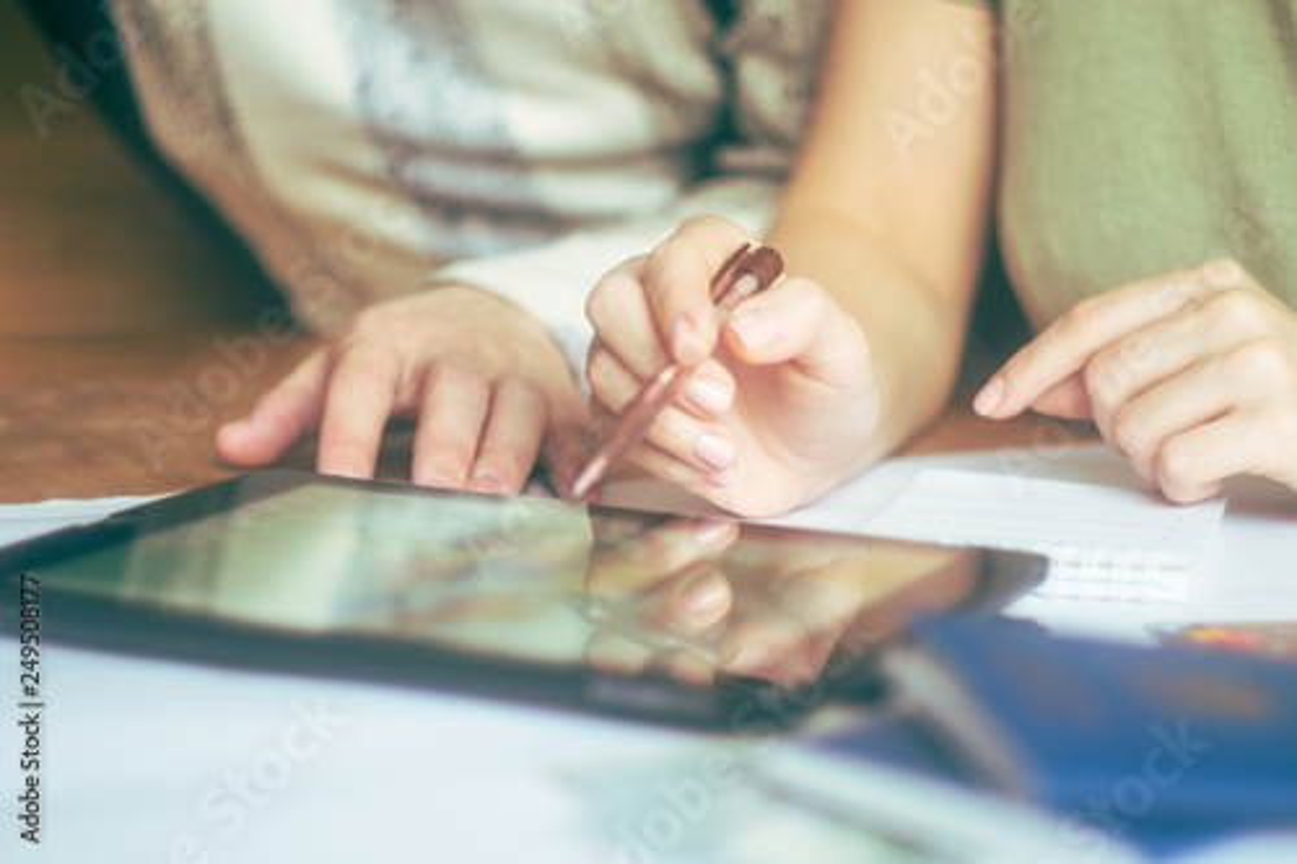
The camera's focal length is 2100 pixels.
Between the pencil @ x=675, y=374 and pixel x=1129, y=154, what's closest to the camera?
pencil @ x=675, y=374

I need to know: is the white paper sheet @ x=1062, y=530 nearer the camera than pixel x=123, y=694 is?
No.

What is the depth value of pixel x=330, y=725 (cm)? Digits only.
57.8

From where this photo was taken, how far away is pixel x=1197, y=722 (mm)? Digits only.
538

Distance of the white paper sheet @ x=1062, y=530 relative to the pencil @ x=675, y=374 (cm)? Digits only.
14.8

